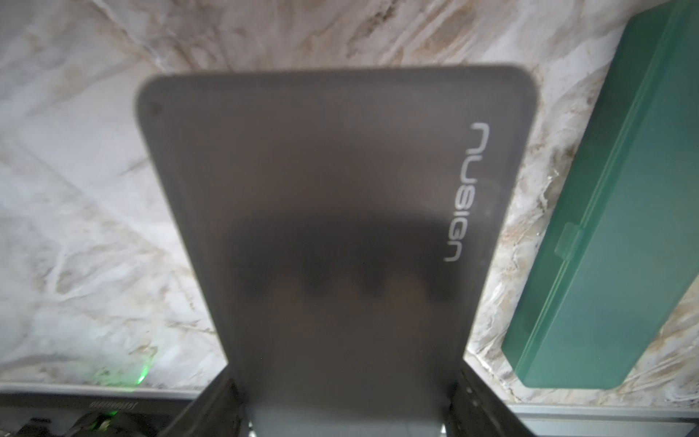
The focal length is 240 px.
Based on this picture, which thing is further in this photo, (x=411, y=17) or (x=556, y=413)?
(x=556, y=413)

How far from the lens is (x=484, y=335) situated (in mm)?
176

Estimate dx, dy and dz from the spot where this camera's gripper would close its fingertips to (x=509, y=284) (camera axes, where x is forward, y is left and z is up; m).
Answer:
(0.064, -0.106, 0.016)

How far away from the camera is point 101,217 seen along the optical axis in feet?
0.45

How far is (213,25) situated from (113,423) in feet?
0.88

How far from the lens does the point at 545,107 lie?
119 mm

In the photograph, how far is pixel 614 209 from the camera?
0.11 meters

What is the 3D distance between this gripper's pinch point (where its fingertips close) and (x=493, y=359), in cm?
15.0

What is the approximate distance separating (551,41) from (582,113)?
0.04m

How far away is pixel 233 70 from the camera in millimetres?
110

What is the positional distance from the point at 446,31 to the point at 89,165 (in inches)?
7.21

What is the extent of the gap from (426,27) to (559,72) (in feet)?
0.21

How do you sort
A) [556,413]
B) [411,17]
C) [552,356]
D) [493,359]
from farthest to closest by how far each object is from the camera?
1. [556,413]
2. [493,359]
3. [552,356]
4. [411,17]

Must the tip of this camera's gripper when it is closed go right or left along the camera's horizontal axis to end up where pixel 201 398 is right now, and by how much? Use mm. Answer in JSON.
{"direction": "left", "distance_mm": 42}

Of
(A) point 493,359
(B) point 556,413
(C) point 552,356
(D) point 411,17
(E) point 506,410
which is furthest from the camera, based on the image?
(B) point 556,413

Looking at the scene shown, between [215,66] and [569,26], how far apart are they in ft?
0.51

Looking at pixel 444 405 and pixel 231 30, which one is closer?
pixel 444 405

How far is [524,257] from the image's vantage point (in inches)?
5.97

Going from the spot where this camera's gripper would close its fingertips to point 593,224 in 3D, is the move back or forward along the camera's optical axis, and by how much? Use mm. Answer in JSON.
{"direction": "forward", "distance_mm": 23}

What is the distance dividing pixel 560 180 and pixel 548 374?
0.375ft

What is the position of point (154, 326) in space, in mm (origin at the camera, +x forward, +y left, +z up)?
(167, 130, -63)

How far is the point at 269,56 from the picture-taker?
0.11 metres

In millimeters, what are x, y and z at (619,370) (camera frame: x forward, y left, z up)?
(155, -174, -84)

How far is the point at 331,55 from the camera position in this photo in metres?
0.11

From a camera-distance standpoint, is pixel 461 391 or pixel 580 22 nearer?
pixel 461 391

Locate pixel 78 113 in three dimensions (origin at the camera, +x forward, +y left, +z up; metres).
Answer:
(0.116, 0.126, 0.051)

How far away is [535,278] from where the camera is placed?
0.495 ft
